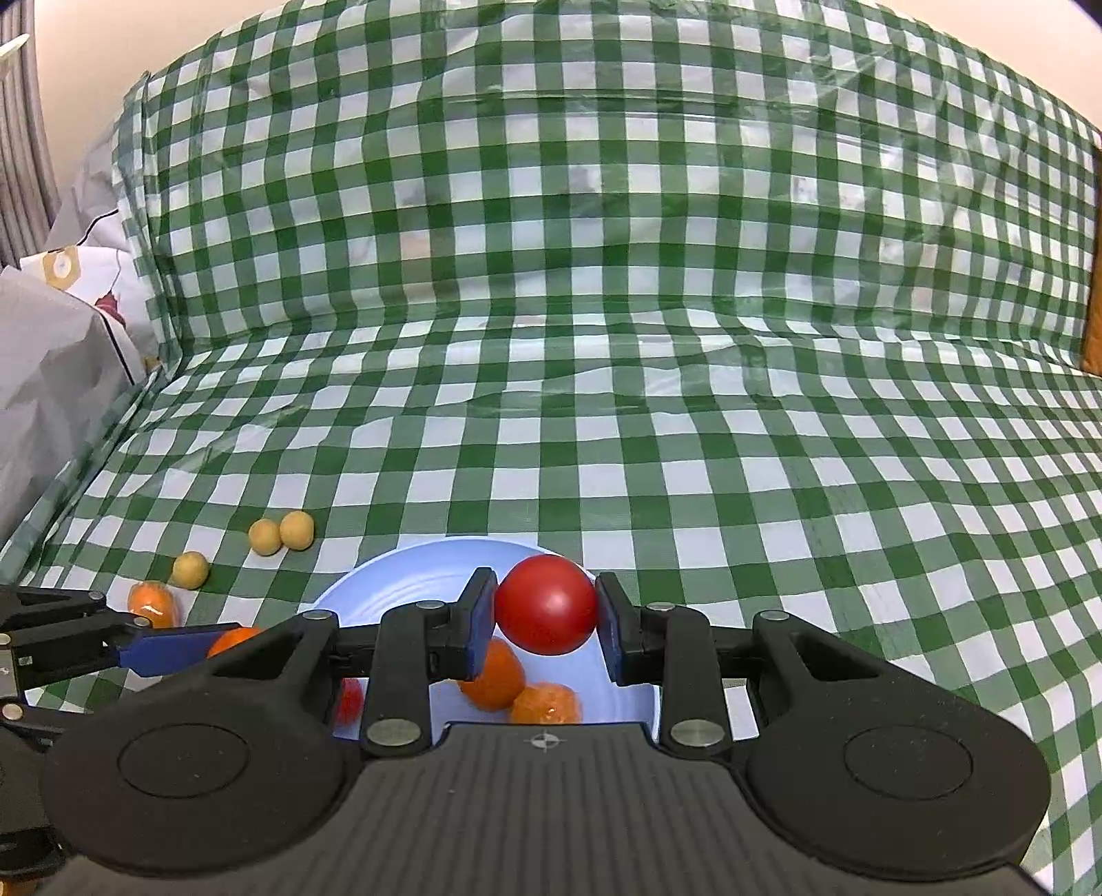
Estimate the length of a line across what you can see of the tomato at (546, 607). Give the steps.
True size ≈ 2.8 cm
Endpoints: (546, 554), (546, 655)
Apparent size = 655 − 554 = 101 px
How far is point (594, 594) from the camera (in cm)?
13.6
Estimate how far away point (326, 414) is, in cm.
43.7
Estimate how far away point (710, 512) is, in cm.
34.1
